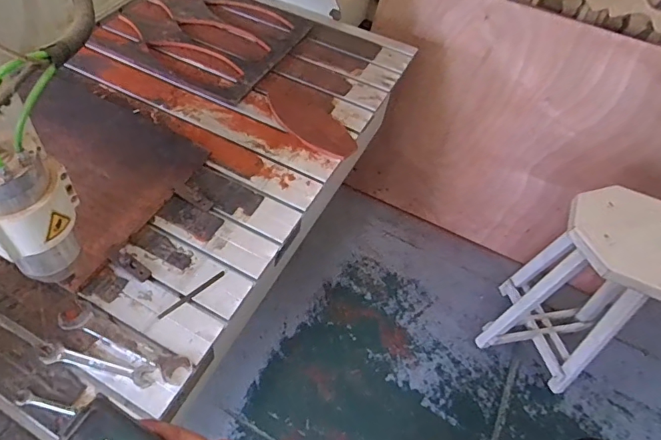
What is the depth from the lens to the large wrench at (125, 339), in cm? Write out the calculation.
Edge pixels: (59, 314), (184, 383)
Physical size parallel to the image plane ≈ 24.4 cm
Size in the image = √((184 − 59)² + (383 − 314)²) = 143 px
Focal length ≈ 470 px
Depth = focal length × physical size ÷ size in the image = 470 × 24.4 ÷ 143 = 80.2 cm
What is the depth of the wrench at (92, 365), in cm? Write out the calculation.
Edge pixels: (44, 353), (157, 380)
Physical size parallel to the image plane ≈ 19.4 cm
Size in the image = √((157 − 44)² + (380 − 353)²) = 116 px
Depth = focal length × physical size ÷ size in the image = 470 × 19.4 ÷ 116 = 78.6 cm
